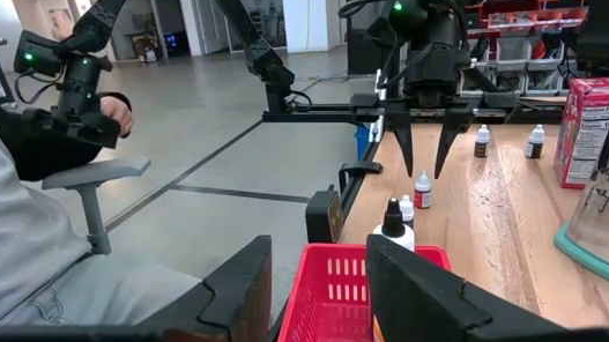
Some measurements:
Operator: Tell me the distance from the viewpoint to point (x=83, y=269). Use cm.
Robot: Close to 68.4 cm.
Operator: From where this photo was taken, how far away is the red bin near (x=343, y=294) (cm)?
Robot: Depth: 32.4 cm.
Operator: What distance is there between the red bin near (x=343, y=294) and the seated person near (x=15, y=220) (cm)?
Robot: That's roughly 60.1 cm.
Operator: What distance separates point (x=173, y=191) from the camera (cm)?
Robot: About 251.3 cm.
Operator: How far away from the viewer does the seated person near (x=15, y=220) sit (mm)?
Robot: The seated person near (x=15, y=220) sits about 606 mm away.
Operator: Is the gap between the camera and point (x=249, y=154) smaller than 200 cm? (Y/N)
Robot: N
